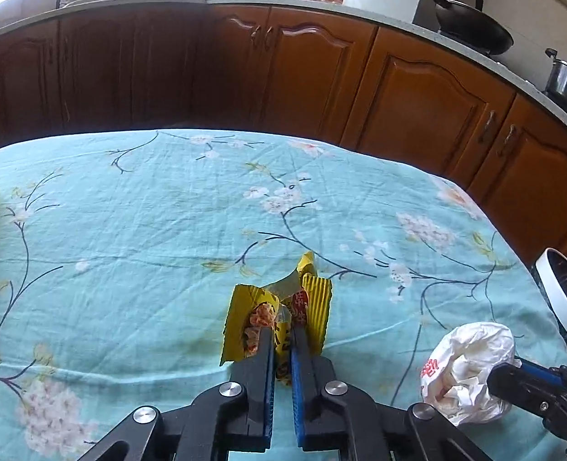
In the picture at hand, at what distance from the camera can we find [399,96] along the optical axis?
2.461 ft

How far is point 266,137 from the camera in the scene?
35.9 centimetres

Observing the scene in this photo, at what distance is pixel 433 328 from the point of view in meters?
0.180

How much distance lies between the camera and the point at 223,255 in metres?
0.194

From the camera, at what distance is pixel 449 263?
0.243 meters

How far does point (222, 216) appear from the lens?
0.740 feet

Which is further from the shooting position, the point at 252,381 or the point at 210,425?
the point at 252,381

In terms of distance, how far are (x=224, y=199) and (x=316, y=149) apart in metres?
0.171

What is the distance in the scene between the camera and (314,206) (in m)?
0.263

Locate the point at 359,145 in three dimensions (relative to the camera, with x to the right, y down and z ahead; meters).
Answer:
(0.260, -0.298, 0.919)

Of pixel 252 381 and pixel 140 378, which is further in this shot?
pixel 140 378

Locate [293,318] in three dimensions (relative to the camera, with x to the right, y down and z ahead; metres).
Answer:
(0.004, 0.038, 0.119)

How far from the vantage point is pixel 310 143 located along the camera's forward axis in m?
0.372

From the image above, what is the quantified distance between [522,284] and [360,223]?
0.233 metres

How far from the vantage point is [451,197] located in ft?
1.163

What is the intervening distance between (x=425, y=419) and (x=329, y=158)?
32.5cm

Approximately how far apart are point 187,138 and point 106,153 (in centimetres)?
10.0

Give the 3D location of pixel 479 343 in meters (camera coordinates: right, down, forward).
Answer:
(0.104, 0.056, 0.112)

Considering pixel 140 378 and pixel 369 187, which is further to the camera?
pixel 369 187

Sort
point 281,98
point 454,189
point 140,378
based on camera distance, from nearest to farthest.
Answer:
point 140,378 → point 454,189 → point 281,98

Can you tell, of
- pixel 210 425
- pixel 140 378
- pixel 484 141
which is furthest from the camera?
pixel 484 141

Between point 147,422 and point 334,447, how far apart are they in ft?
0.170

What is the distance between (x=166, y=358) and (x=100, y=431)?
5.7 centimetres
